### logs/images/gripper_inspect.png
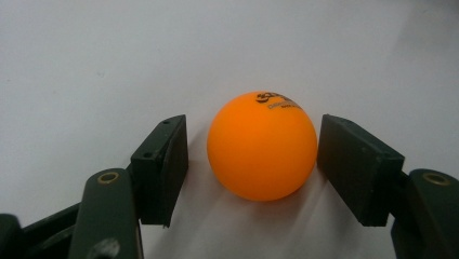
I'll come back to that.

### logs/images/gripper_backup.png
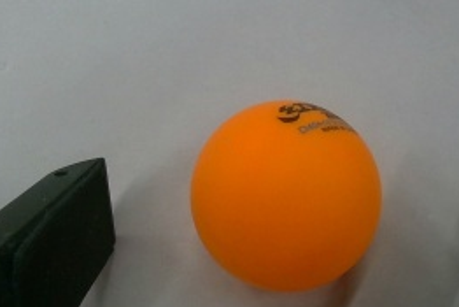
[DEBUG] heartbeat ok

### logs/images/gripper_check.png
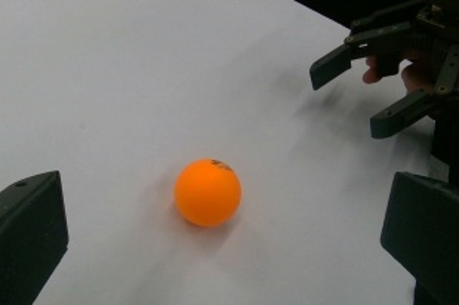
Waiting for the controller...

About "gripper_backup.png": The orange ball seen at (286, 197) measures 3.7 cm across.
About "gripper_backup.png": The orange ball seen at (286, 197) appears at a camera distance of 6.6 cm.
